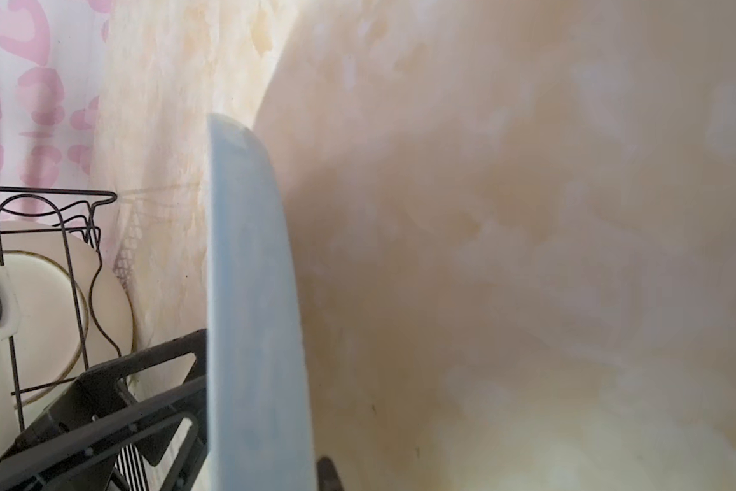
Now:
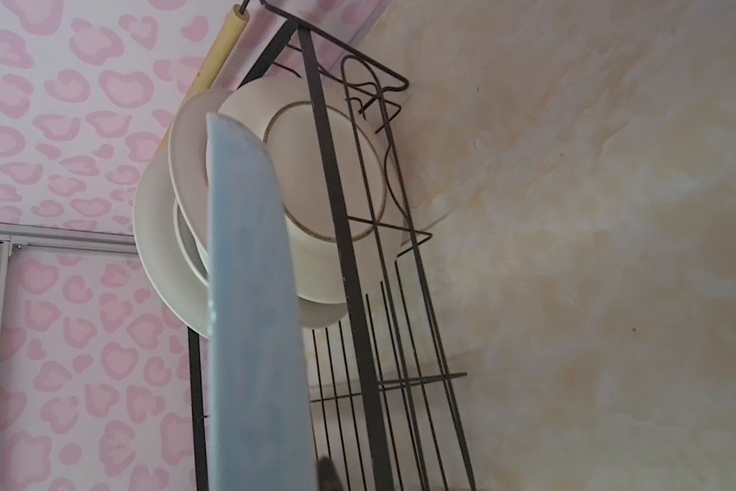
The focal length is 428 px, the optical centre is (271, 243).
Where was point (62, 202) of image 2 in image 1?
out of view
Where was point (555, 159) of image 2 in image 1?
[185, 279]
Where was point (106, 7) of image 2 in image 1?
out of view
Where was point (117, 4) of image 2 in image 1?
out of view
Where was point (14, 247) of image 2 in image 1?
out of view
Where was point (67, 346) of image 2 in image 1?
out of view
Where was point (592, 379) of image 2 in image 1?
out of view
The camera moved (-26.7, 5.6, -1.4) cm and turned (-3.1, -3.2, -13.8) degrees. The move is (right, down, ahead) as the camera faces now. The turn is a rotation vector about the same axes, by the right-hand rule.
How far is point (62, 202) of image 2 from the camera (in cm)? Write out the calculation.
Match in image 1: out of view, so can't triangulate
Depth by eye: about 80.4 cm
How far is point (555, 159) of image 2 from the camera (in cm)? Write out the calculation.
Match in image 1: (185, 279)
Lens distortion: small
Corrected for the turn = (185, 279) rotated by (3.1, 3.2, 13.8) degrees = (206, 237)
Parallax in x = 206 - 555 = -349 px
Pixels from centre = 206 - 271 = -65 px
Depth = (focal length * move right - pixels from centre * move ahead) / parallax = (428 * (-26.7) - (-65) * (-1.4)) / (-349) = (-11427.6 - 91) / (-349) = -11518.6 / (-349) = 33.0 cm
